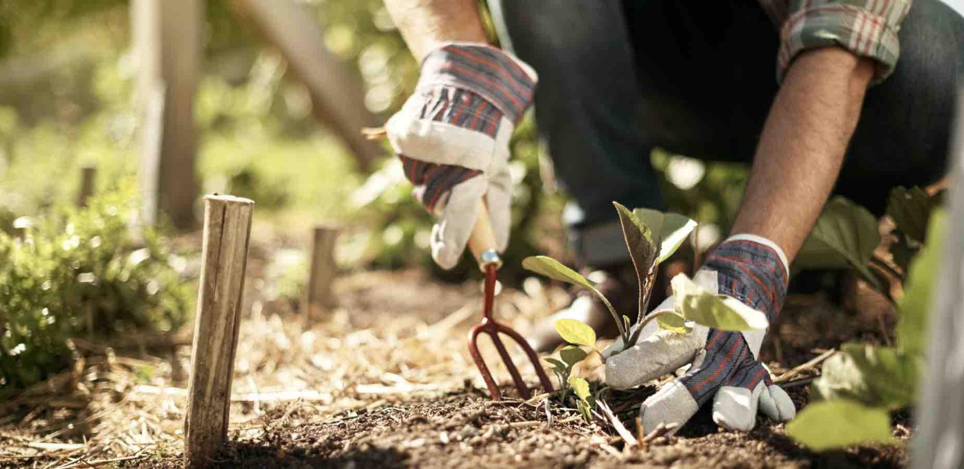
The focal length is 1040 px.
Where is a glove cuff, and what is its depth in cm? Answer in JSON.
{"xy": [480, 78], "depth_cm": 95.8}
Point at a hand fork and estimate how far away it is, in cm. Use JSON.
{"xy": [489, 322], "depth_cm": 93.7}
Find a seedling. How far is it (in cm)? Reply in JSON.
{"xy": [646, 263], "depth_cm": 84.6}
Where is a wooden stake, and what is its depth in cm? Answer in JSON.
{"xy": [321, 271], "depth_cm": 138.6}
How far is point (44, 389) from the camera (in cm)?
105.8
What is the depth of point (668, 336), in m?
0.81
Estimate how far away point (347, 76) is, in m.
1.91
